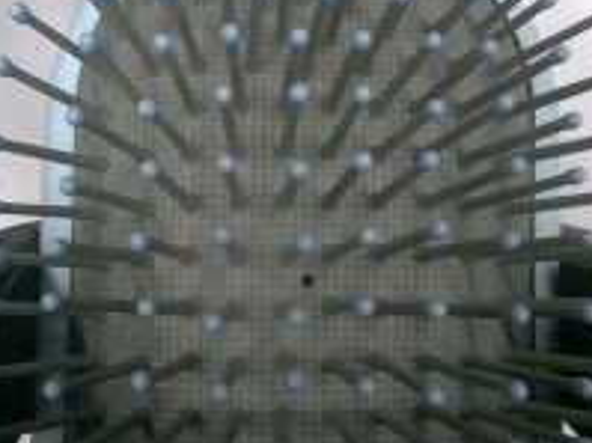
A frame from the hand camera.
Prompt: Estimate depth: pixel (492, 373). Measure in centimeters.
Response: 8.0 cm

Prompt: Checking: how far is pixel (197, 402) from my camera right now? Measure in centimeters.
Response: 7.7 cm

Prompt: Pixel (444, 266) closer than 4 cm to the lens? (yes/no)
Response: No

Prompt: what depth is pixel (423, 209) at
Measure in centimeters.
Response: 8.4 cm

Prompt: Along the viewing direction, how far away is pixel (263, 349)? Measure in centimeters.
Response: 7.9 cm

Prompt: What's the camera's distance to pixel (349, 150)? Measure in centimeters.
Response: 8.3 cm

